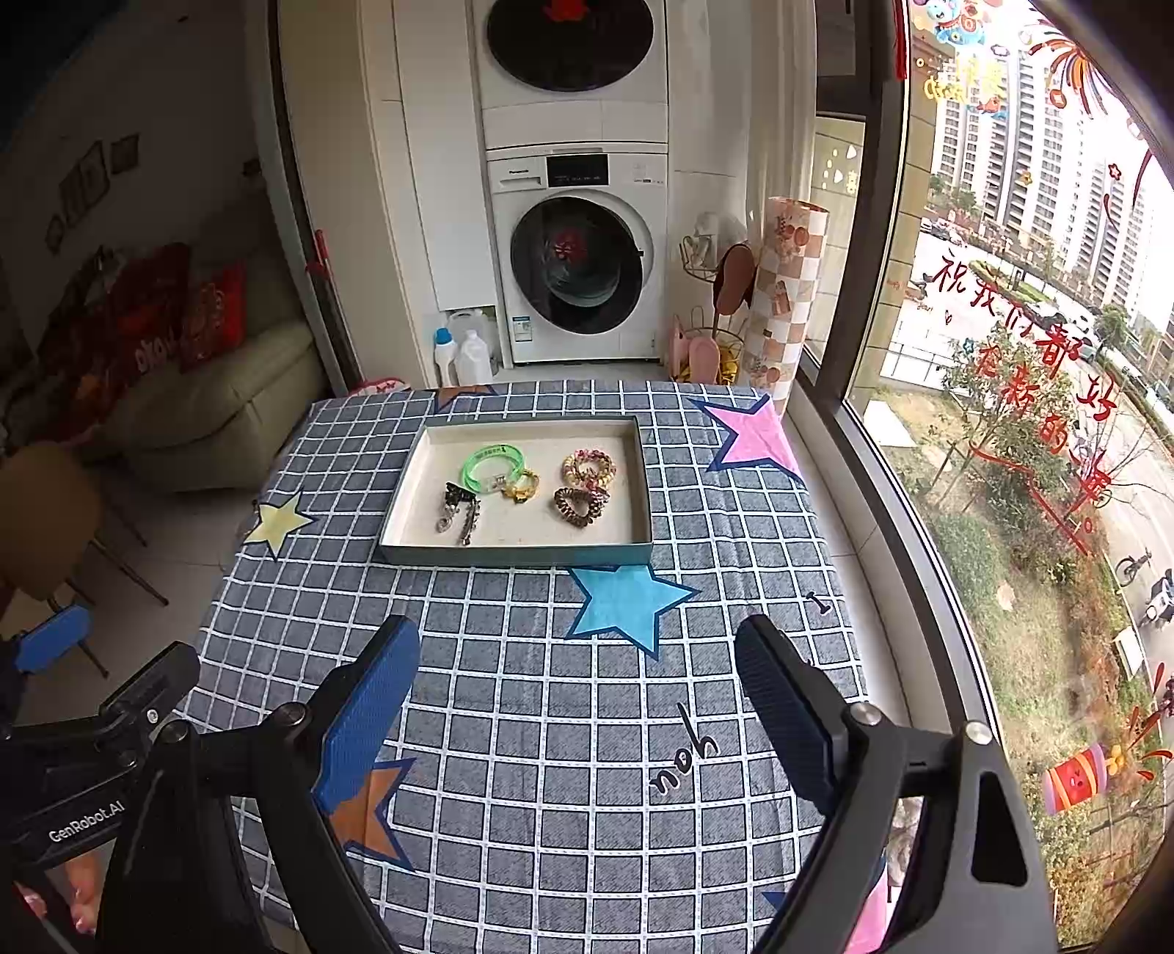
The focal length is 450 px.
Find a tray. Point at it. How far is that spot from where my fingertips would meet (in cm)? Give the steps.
Where the fingertips would meet: pixel (578, 625), depth ≈ 12.9 cm
Tray: pixel (544, 541), depth ≈ 48.3 cm
Ahead = object depth - fingertip depth = 48.3 - 12.9 = 35.4 cm
Right of the fingertips ≈ -3.4 cm
Down from the fingertips ≈ 0.7 cm
Total distance = sqrt(ahead^2 + right^2 + down^2) = sqrt(35.4^2 + (-3.4)^2 + 0.7^2) = 35.6 cm
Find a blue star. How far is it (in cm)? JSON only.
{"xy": [629, 601], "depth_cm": 43.3}
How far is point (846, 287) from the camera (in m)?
1.014
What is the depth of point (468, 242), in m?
1.371
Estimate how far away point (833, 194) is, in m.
1.010
